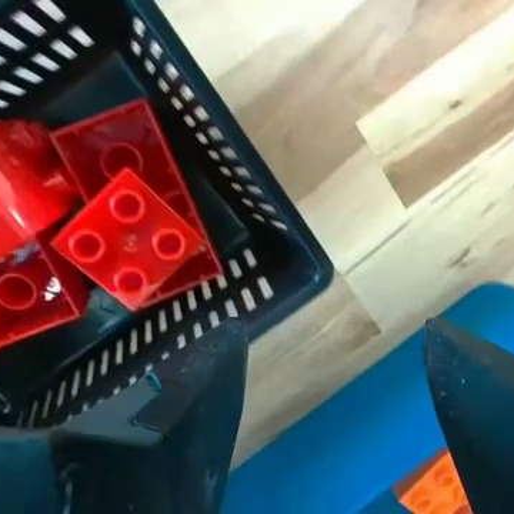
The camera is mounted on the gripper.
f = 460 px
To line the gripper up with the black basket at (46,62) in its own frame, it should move 9 cm left and 6 cm up.
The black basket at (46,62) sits 13 cm from the gripper's fingertips.
